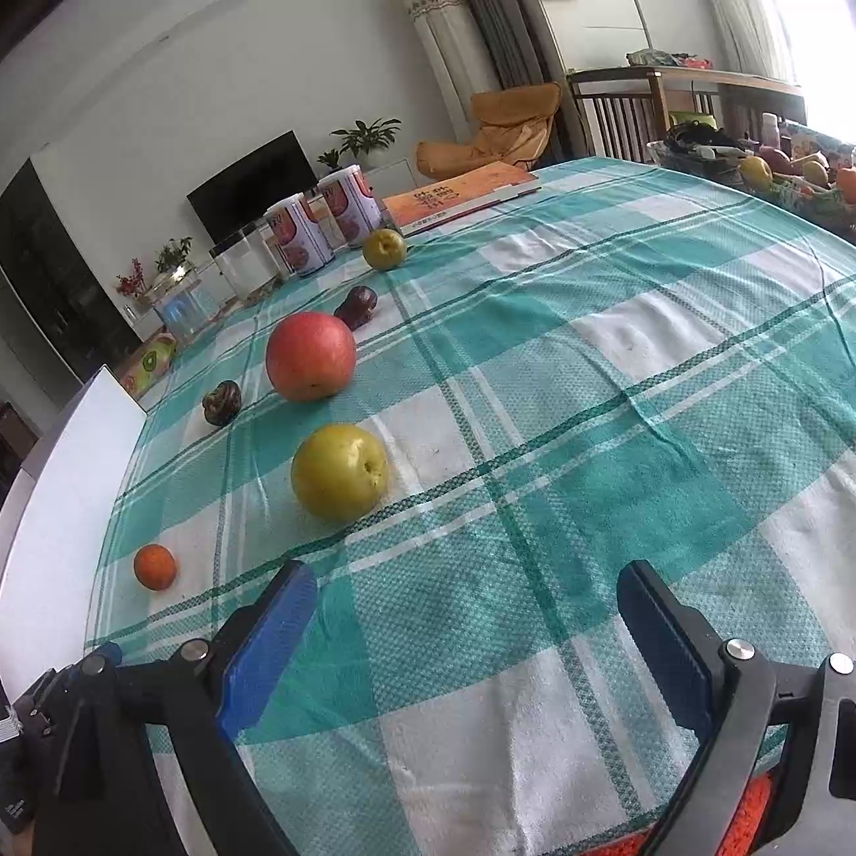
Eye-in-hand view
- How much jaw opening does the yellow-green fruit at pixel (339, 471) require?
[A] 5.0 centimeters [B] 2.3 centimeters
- [A] 5.0 centimeters
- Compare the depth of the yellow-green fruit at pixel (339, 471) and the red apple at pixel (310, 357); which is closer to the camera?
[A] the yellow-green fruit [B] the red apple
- [A] the yellow-green fruit
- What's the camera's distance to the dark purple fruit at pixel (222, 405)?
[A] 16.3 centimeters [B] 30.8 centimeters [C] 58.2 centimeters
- [B] 30.8 centimeters
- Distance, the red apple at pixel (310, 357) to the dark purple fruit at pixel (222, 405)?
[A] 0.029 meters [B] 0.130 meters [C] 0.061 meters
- [B] 0.130 meters
